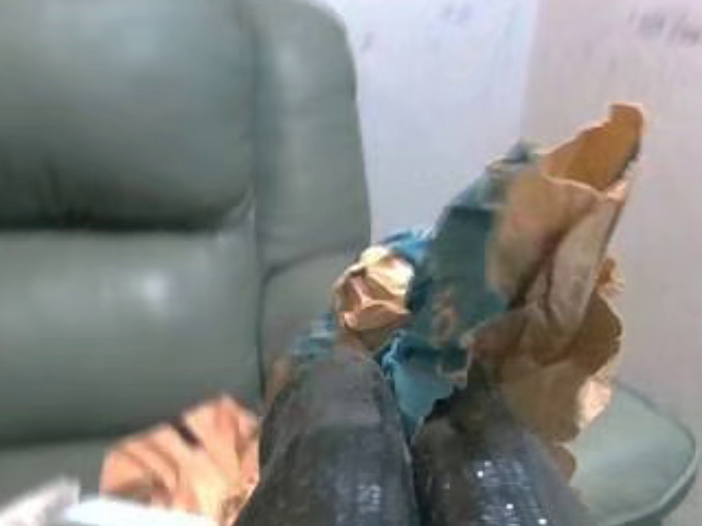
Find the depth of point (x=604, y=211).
0.092 m
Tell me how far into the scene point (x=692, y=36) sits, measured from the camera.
1.104 m
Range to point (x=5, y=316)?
0.912 m
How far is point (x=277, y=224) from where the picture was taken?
1.077 m
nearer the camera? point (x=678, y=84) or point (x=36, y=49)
Point (x=36, y=49)
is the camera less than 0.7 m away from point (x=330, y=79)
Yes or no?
No
